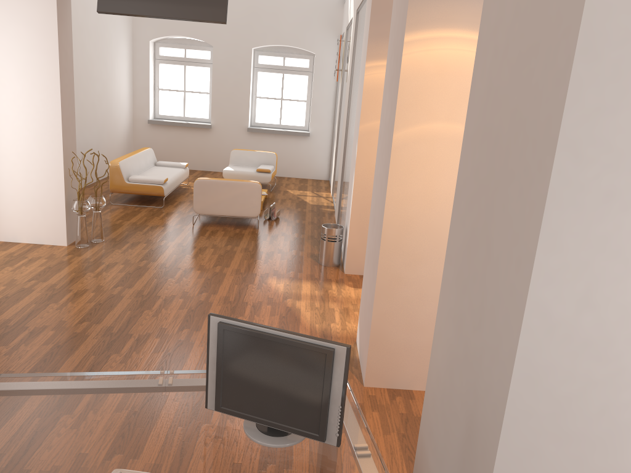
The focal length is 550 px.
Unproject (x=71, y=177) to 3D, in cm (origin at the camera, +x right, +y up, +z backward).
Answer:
(-260, 63, -584)

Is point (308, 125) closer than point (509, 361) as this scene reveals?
No

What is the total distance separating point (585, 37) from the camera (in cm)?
107

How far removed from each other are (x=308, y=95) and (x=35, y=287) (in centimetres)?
807

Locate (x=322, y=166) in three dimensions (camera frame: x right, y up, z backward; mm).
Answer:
(155, 1527, -11933)

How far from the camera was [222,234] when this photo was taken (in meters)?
7.15

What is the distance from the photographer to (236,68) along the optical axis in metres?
11.4

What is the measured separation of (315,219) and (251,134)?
13.5ft

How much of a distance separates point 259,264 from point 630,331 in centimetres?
506

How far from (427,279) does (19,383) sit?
238 centimetres

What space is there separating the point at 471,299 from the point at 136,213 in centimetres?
699

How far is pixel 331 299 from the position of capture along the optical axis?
17.3 feet

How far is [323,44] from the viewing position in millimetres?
11262

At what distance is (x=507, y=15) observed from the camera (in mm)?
1473

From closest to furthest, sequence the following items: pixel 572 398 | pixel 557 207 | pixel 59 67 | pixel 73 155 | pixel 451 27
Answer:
pixel 557 207 < pixel 572 398 < pixel 451 27 < pixel 59 67 < pixel 73 155

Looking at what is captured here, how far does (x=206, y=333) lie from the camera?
436 cm

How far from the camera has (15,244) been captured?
6.12m

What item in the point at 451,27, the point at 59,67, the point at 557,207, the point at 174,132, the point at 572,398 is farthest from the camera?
the point at 174,132

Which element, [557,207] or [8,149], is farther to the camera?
[8,149]

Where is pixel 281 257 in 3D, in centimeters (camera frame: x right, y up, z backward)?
(-40, -24, -644)

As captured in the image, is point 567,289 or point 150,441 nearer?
point 567,289

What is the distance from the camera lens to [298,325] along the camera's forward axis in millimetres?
4648

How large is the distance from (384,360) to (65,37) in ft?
15.6
